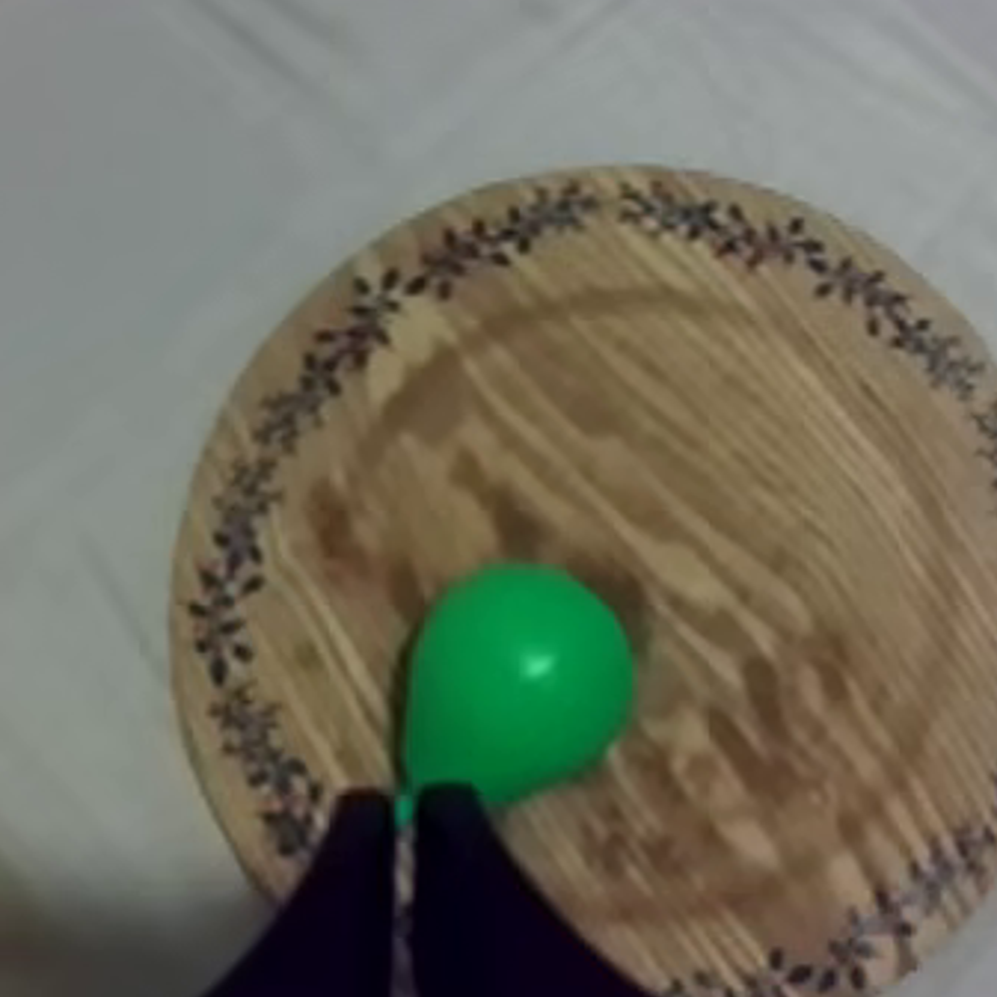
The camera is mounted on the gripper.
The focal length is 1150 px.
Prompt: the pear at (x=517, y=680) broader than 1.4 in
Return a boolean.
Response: True

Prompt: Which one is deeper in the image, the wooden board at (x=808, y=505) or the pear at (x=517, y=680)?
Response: The wooden board.

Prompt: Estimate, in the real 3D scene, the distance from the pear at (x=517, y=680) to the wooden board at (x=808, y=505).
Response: 0.142 m.

